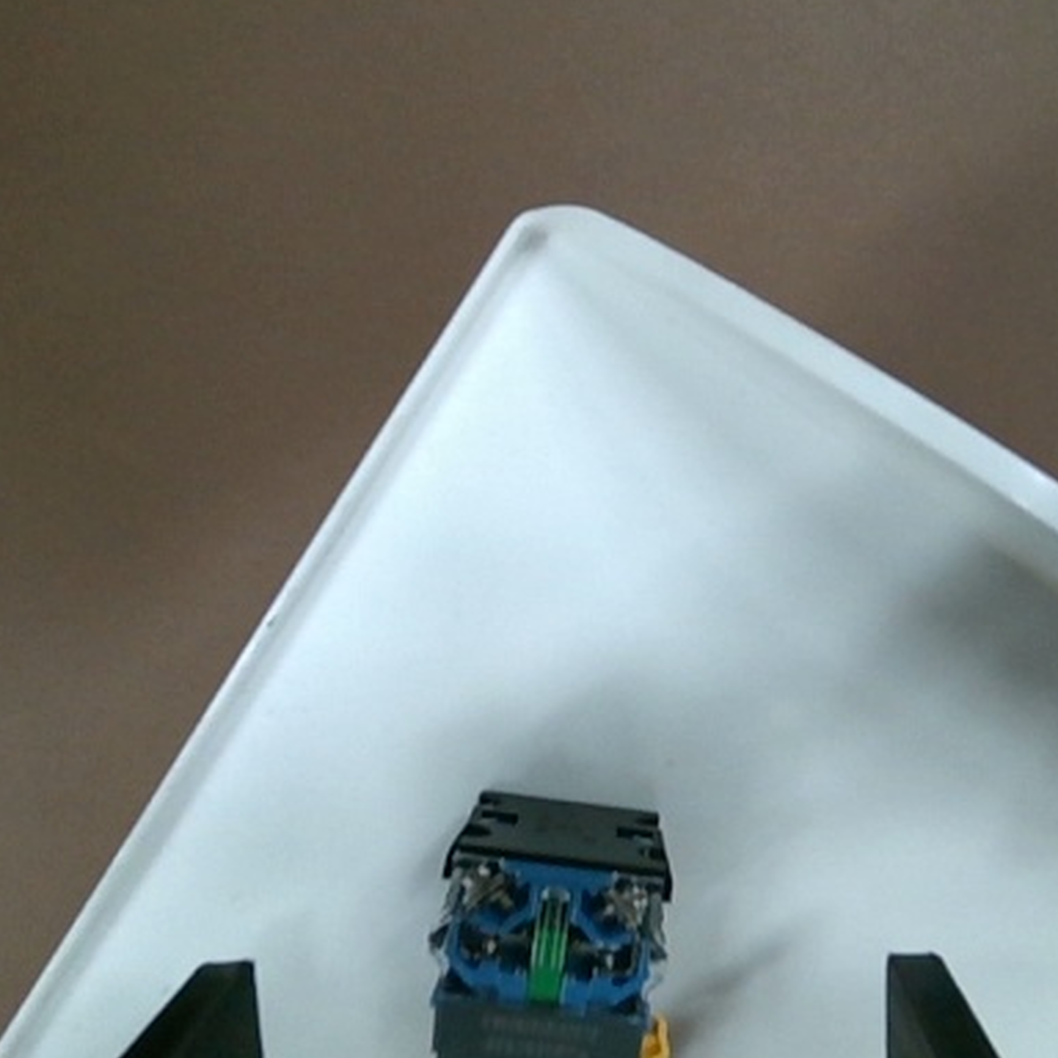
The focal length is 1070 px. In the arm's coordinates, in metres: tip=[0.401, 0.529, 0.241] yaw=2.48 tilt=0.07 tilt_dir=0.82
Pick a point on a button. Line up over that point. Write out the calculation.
Button: pixel (560, 1037)
Where the gripper would land: (573, 973)
Offset right in the picture ≈ -0.001 m
Offset up in the picture ≈ -0.008 m
Picture right, in the arm's axes = (cos(yaw), sin(yaw)) = (cos(2.48), sin(2.48)) = (-0.789, 0.614)
Picture up, in the arm's axes = (-sin(yaw), cos(yaw)) = (-0.614, -0.789)
Move = offset right × picture right + offset up × picture up = -0.001 × (-0.789, 0.614) + (-0.008) × (-0.614, -0.789) = (0.006, 0.006) m
Target = tip + move = (0.401, 0.529) + (0.006, 0.006) = (0.407, 0.535) m
Distance to move = √(0.006² + 0.006²) = 0.008 m
Lined up before the move (within 0.02 m)? 0.008 < 0.02, so yes
